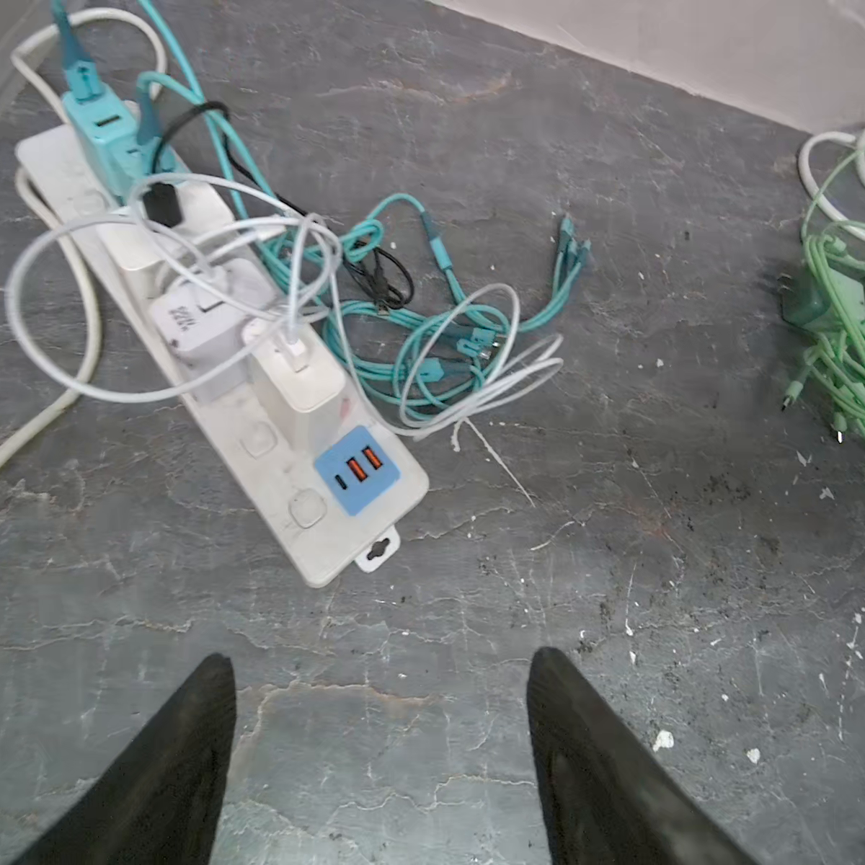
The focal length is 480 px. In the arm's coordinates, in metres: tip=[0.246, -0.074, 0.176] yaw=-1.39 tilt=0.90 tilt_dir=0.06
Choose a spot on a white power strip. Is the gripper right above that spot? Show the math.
White power strip: pixel (271, 458)
Going straight down, the gripper lands at: (328, 663)
Gap right in the picture ≈ -0.034 m
Gap up in the picture ≈ 0.088 m
Picture right, in the arm's axes = (cos(yaw), sin(yaw)) = (cos(-1.39), sin(-1.39)) = (0.180, -0.984)
Picture up, in the arm's axes = (-sin(yaw), cos(yaw)) = (0.984, 0.180)
Move = gap right * picture right + gap up * picture up = -0.034 * (0.180, -0.984) + 0.088 * (0.984, 0.180) = (0.080, 0.049) m
New position = tip + move = (0.246, -0.074) + (0.080, 0.049) = (0.326, -0.025) m
Distance to move = sqrt(0.080^2 + 0.049^2) = 0.094 m
Lined up (within 0.02 m)? 0.094 >= 0.02, so no
